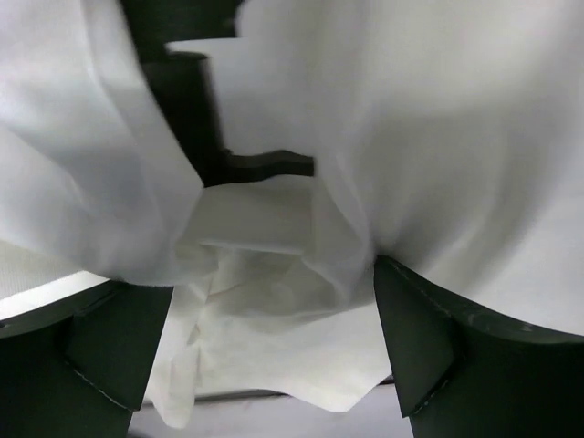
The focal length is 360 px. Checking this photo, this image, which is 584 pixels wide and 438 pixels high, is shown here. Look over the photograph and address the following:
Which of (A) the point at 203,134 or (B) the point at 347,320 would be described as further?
(B) the point at 347,320

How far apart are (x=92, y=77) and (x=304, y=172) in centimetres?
6.7

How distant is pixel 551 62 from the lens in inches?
3.79

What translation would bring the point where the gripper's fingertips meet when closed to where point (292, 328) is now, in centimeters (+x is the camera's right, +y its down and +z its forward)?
(0.9, 3.4, 2.3)

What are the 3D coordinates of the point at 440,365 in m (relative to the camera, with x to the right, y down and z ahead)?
(0.037, 0.034, 0.084)

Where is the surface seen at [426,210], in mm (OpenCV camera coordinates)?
(52, -4, 131)

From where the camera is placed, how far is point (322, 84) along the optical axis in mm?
99

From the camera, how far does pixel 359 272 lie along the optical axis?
5.65 inches

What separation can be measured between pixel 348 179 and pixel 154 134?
0.06m

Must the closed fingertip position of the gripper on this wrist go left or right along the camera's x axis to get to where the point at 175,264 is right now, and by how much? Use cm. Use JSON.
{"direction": "left", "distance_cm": 3.4}

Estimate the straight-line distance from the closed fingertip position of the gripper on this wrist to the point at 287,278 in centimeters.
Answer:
1.2

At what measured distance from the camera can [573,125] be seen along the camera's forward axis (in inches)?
4.26

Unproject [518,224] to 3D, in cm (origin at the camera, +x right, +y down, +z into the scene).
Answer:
(9.0, 0.1, 13.7)

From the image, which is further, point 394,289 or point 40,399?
point 394,289

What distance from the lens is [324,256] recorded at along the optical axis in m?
0.13

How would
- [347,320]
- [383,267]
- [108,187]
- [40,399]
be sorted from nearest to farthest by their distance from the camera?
[40,399], [108,187], [383,267], [347,320]

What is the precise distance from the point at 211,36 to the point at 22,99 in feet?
0.17

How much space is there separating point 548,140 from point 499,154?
0.01 metres

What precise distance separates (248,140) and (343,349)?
129 millimetres

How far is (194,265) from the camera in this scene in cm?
13.7

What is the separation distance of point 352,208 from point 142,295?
0.253 ft

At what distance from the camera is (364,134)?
0.357 ft

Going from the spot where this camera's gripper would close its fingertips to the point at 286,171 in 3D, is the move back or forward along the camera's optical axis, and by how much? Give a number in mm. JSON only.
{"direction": "back", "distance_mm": 28}

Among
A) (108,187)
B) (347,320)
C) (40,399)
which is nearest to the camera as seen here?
(40,399)

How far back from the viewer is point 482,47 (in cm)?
9.4

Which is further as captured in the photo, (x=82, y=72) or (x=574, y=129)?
(x=574, y=129)

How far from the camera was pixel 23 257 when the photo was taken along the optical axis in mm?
131
